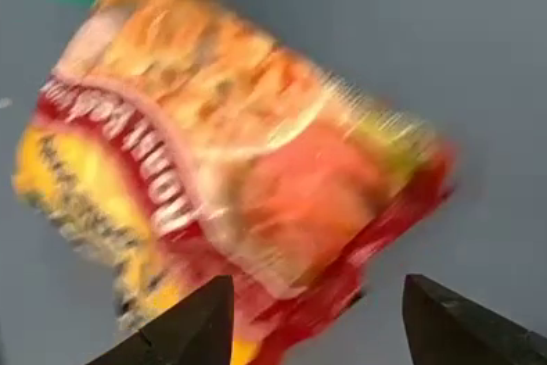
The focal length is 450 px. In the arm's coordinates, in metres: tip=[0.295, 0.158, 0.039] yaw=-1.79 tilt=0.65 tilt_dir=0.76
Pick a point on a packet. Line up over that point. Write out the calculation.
Packet: pixel (213, 163)
Spot straight below the gripper: (339, 298)
Gap right in the image: about -0.025 m
Gap up in the image: about 0.032 m
Image right, in the arm's axes = (cos(yaw), sin(yaw)) = (cos(-1.79), sin(-1.79)) = (-0.217, -0.976)
Image up, in the arm's axes = (-sin(yaw), cos(yaw)) = (0.976, -0.217)
Move = gap right * image right + gap up * image up = -0.025 * (-0.217, -0.976) + 0.032 * (0.976, -0.217) = (0.037, 0.017) m
Goal = tip + move = (0.295, 0.158) + (0.037, 0.017) = (0.332, 0.175) m
Distance to move = sqrt(0.037^2 + 0.017^2) = 0.041 m
Lined up to begin with (within 0.02 m)? 0.041 >= 0.02, so no
